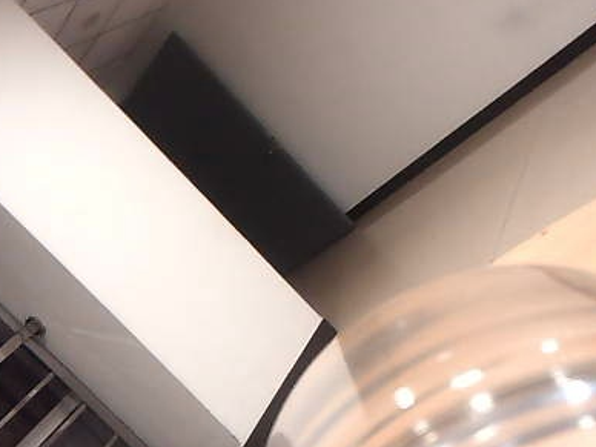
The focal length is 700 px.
Input: ok so the spot at (x=255, y=52) and the spot at (x=423, y=263), which one is further away from the camera in this shot
Output: the spot at (x=255, y=52)
Input: what's the real distance the spot at (x=438, y=234) to the spot at (x=423, y=263)
Output: 0.3m
Input: What is the distance between the camera and the spot at (x=109, y=200)?
Output: 3.2m
Input: Who's closer to the camera, the spot at (x=372, y=183) or the spot at (x=275, y=295)?
Output: the spot at (x=275, y=295)
Input: Has the spot at (x=524, y=166) got more than 3m of space between it and the camera?
Output: yes
Input: Estimate depth: the spot at (x=438, y=234).
Output: 3.9m
Input: what is distance between the spot at (x=275, y=295) and the spot at (x=372, y=183)
Output: 1.7m
